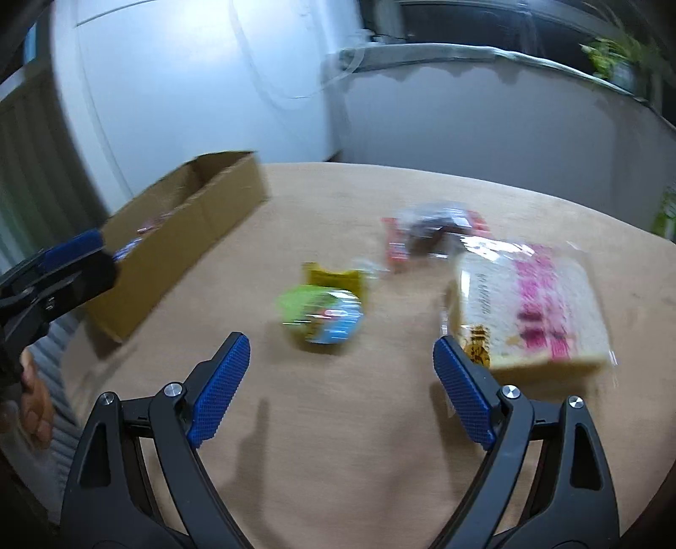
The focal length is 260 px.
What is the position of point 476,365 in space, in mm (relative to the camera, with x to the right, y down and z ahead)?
(51, 37, 81)

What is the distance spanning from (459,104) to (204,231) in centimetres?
64.2

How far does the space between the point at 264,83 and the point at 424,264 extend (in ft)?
1.687

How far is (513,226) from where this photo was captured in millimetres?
203

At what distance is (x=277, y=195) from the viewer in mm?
315

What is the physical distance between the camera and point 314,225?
0.251m

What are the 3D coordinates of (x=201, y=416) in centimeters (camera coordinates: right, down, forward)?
(-4.1, 4.5, 6.1)

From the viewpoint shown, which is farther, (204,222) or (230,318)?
(204,222)

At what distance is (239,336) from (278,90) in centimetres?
57.9

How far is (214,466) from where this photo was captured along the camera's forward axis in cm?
10.2

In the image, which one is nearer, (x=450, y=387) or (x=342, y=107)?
(x=450, y=387)

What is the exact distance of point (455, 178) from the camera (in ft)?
0.920

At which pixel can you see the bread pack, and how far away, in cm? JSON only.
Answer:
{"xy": [532, 304], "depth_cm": 10.6}

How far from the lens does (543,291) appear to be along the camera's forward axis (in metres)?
0.109

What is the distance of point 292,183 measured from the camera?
0.331 metres

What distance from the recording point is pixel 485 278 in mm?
123

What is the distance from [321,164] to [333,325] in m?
0.287

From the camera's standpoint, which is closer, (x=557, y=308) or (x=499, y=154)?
(x=557, y=308)
